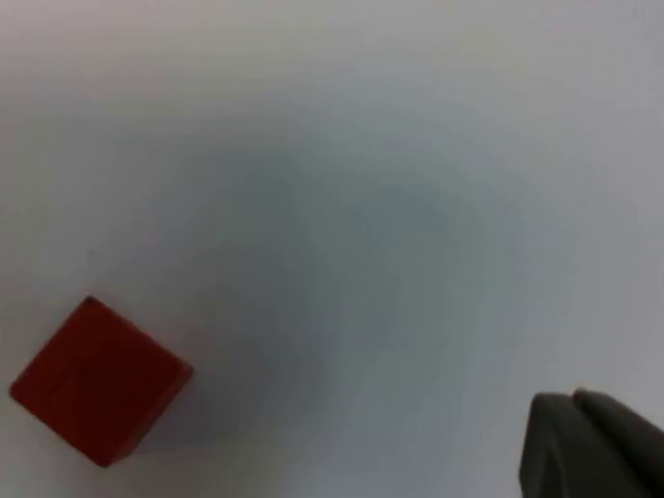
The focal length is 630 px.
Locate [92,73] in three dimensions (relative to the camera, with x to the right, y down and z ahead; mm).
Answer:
(-121, -99, 324)

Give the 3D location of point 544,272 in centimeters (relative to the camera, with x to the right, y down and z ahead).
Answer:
(10.9, 0.3, 32.4)

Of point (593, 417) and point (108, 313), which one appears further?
point (108, 313)

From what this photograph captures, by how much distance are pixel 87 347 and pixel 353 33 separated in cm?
21.2

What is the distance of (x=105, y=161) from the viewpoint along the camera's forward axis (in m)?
0.32

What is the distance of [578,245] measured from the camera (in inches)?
12.93

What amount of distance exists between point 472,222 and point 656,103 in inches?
5.04

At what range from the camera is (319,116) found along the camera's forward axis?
33.1cm

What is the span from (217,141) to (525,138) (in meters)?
0.16

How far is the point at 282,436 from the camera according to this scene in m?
0.29

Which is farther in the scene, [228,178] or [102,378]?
[228,178]

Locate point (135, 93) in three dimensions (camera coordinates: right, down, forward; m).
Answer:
(-0.099, -0.088, 0.324)

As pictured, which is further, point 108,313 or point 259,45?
point 259,45

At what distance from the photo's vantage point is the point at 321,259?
0.31 metres

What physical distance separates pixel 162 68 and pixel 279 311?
14.0cm

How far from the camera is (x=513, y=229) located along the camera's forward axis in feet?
1.07

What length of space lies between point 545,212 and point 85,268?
232 millimetres

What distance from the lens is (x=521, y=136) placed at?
13.35 inches

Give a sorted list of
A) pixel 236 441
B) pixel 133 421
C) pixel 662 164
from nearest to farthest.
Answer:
pixel 133 421 → pixel 236 441 → pixel 662 164

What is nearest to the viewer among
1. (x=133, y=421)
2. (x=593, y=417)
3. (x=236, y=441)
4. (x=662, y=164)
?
(x=593, y=417)

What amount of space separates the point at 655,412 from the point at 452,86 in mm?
195

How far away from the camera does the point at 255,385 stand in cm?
29.9

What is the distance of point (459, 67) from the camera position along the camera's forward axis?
1.131 feet
